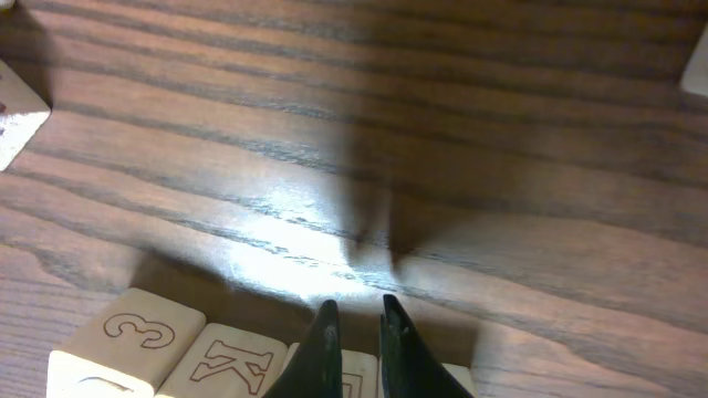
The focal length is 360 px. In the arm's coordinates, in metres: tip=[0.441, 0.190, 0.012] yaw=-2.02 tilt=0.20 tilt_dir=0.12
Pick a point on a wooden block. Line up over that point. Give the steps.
Wooden block: pixel (25, 111)
Going straight down, the gripper lands at: (356, 292)
Error right in the picture ≈ -0.091 m
Error up in the picture ≈ 0.055 m
Picture right, in the arm's axes = (cos(yaw), sin(yaw)) = (cos(-2.02), sin(-2.02)) = (-0.434, -0.901)
Picture up, in the arm's axes = (-sin(yaw), cos(yaw)) = (0.901, -0.434)
Move = error right * picture right + error up * picture up = -0.091 * (-0.434, -0.901) + 0.055 * (0.901, -0.434) = (0.089, 0.058) m
Target = tip + move = (0.441, 0.190) + (0.089, 0.058) = (0.530, 0.248) m
Length of the move = sqrt(0.089^2 + 0.058^2) = 0.106 m
Lined up before moving (within 0.02 m)? 0.106 >= 0.02, so no
